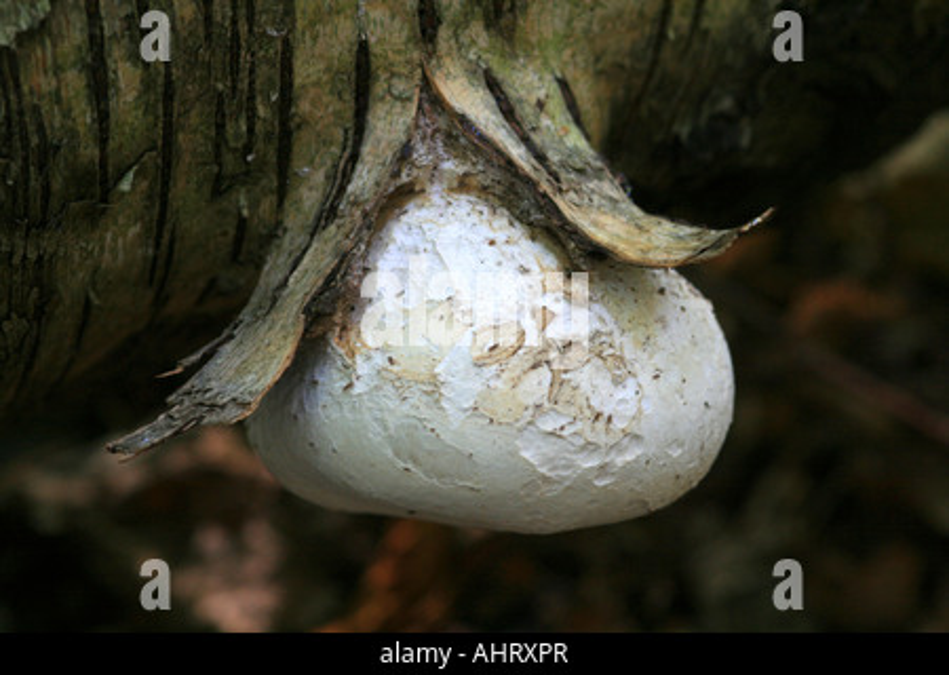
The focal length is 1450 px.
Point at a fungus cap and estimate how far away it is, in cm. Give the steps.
Pixel: (502, 380)
Edge pixels: (262, 401), (730, 376)
Size in the image = √((730 − 262)² + (401 − 376)²) = 469 px
True size ≈ 7.5 cm
Distance = focal length × true size / size in the image = 1450 × 7.5 / 469 = 23.2 cm
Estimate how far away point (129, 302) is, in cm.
25.9
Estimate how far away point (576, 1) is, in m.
0.261
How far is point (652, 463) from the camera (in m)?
0.238
